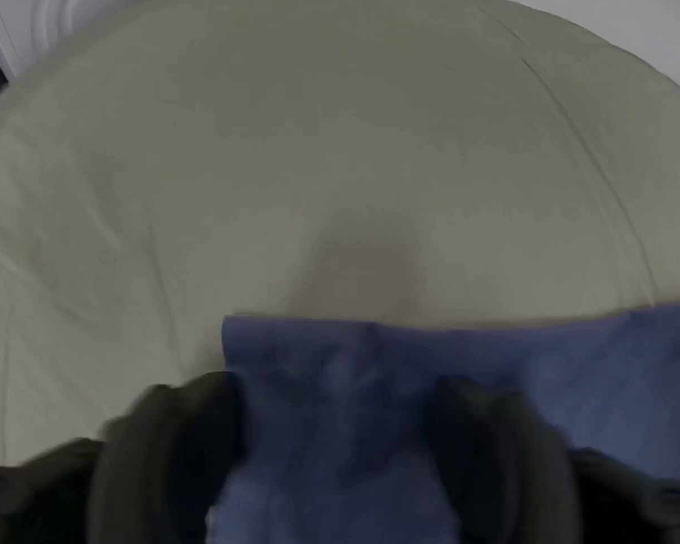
Point [84, 349] further away than point [157, 134]?
Answer: No
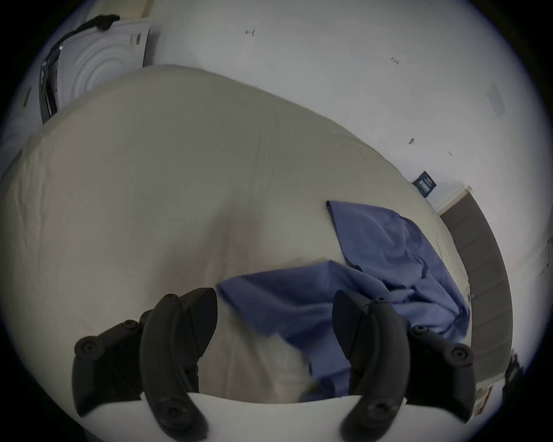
Point [347, 240] further away than point [326, 296]?
Answer: Yes
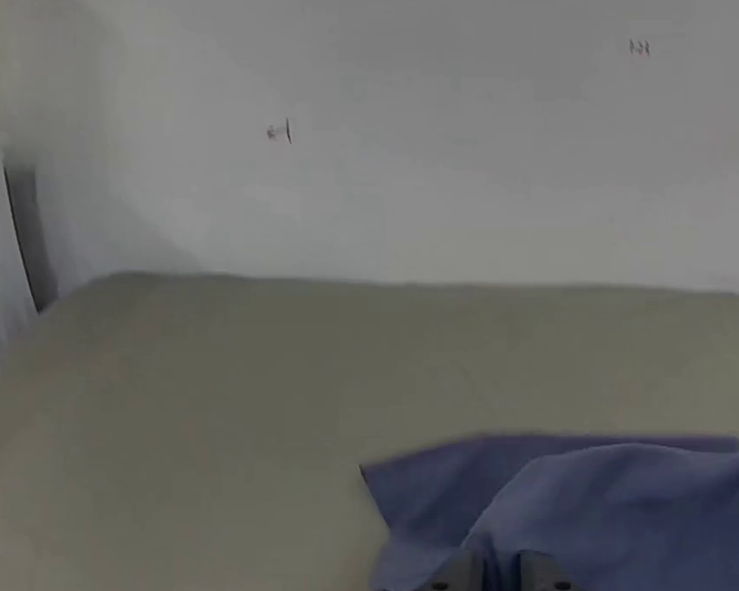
Point [87, 181] further away than point [171, 325]?
Answer: Yes
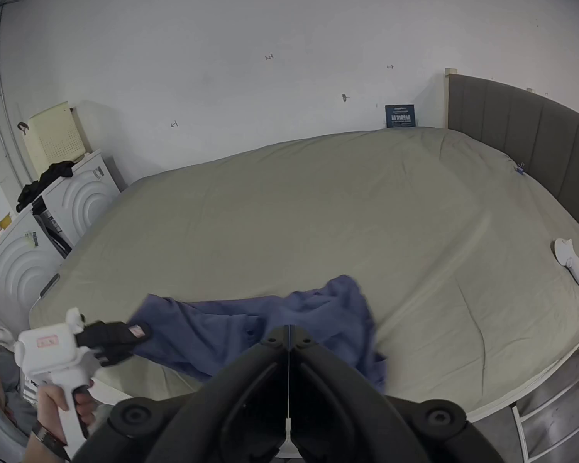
Point [465, 269] further away than point [292, 38]?
Answer: No
